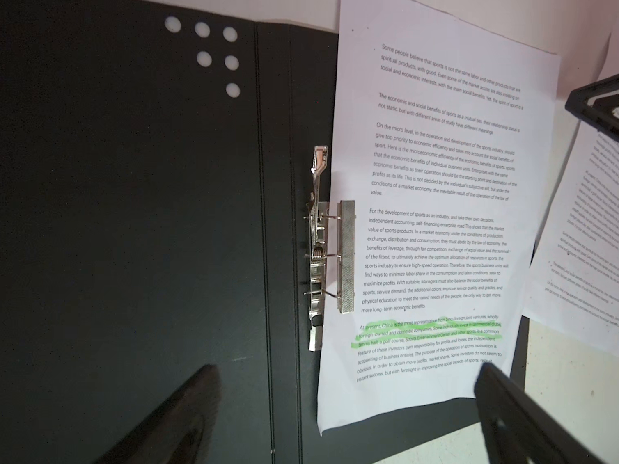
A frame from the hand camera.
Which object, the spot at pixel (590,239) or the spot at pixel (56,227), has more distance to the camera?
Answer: The spot at pixel (590,239).
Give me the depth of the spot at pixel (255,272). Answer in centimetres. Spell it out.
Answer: Nineteen centimetres.
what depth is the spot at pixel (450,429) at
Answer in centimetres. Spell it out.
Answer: Twenty-four centimetres.
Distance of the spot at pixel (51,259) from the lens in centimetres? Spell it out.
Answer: Seventeen centimetres.
